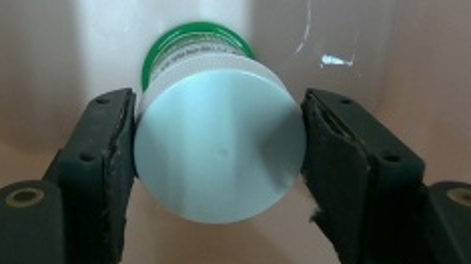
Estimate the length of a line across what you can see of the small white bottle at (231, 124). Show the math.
Real span: about 3.1 cm
Opposite edges: (139, 114), (303, 133)
Span in pixels = sqrt((303 - 139)^2 + (133 - 114)^2) = 165 px
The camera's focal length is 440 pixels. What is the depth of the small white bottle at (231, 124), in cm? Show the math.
Depth = focal length * real span / span in pixels = 440 * 3.1 / 165 = 8.3 cm
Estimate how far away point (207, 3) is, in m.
0.142
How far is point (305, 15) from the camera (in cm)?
14.5
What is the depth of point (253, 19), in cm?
14.4
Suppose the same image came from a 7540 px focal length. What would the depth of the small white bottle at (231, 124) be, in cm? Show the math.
Depth = focal length * real span / span in pixels = 7540 * 3.1 / 165 = 141.7 cm
